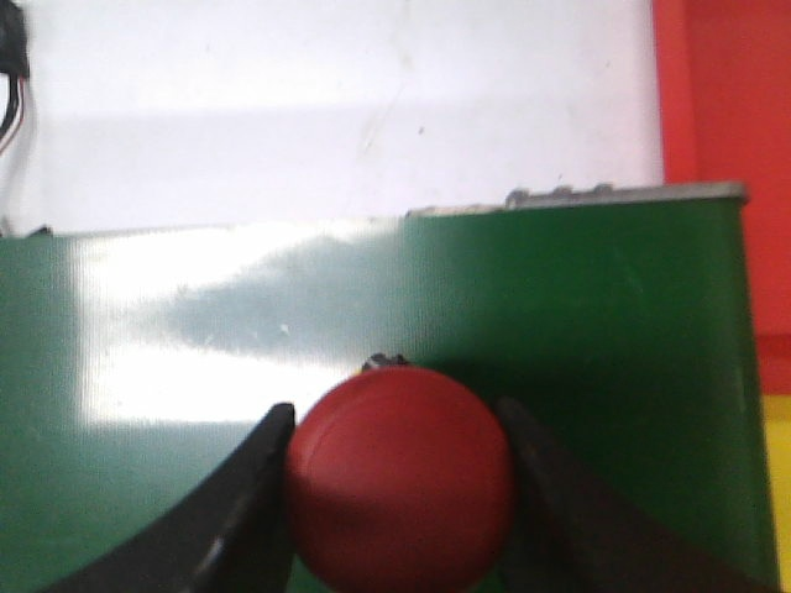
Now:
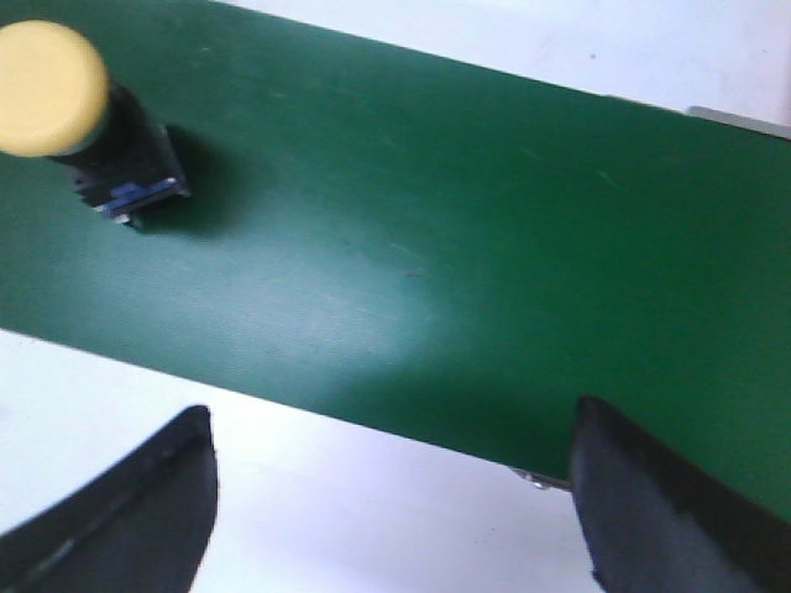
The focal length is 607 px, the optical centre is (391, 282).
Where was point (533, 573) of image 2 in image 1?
out of view
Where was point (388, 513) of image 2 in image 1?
out of view
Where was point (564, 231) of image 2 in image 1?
hidden
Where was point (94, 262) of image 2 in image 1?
out of view
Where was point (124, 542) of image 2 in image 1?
on the gripper
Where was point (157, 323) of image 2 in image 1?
out of view
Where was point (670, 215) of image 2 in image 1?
[512, 331]
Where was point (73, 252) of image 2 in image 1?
out of view
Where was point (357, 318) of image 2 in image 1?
hidden
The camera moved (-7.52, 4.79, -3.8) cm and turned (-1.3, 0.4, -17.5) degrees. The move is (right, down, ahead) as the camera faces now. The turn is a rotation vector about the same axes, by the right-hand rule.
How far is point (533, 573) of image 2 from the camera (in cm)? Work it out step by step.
Same point in image 1: out of view, so can't triangulate
Depth ≈ 28.0 cm
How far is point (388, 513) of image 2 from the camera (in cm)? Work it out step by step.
Same point in image 1: out of view, so can't triangulate
Depth ≈ 28.3 cm
